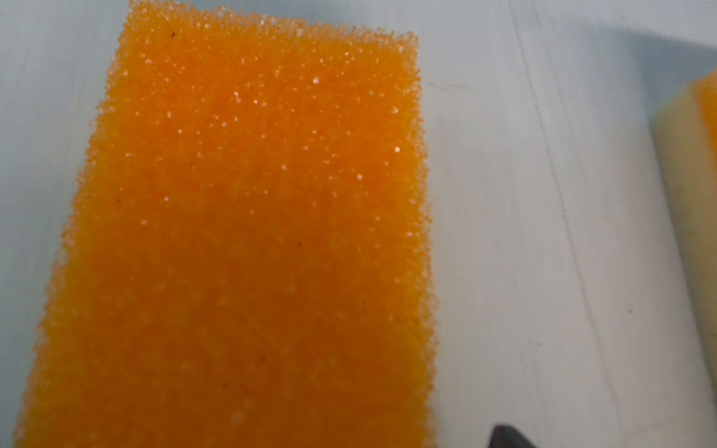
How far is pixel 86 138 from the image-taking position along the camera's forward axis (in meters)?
0.121

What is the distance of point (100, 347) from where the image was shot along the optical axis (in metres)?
0.083

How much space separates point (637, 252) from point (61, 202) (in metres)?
0.135

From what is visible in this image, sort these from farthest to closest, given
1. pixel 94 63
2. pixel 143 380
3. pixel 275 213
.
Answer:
pixel 94 63
pixel 275 213
pixel 143 380

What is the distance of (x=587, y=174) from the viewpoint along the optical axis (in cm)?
15.7

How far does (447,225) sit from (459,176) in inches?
0.53

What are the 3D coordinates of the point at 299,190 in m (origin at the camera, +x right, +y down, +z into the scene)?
(-0.012, -0.007, 0.106)

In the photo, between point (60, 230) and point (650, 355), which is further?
point (650, 355)

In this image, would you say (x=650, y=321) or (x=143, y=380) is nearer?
(x=143, y=380)

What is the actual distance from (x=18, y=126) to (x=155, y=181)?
49mm

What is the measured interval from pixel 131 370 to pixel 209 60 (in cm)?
6.1

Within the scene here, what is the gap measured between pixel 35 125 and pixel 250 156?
5.8 cm

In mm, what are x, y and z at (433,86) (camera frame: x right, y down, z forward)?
(19, -36, 156)

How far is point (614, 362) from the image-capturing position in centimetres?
13.8

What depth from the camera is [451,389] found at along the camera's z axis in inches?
4.93

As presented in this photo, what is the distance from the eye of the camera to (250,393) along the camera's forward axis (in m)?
0.087

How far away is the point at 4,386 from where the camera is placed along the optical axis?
0.099 metres

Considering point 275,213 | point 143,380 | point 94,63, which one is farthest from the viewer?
point 94,63

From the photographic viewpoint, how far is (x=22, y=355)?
0.332ft

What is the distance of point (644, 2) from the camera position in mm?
191

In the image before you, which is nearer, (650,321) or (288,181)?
(288,181)

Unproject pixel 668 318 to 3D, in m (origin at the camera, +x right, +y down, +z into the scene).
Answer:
(0.066, 0.018, 0.146)

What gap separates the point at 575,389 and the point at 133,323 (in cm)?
9.2
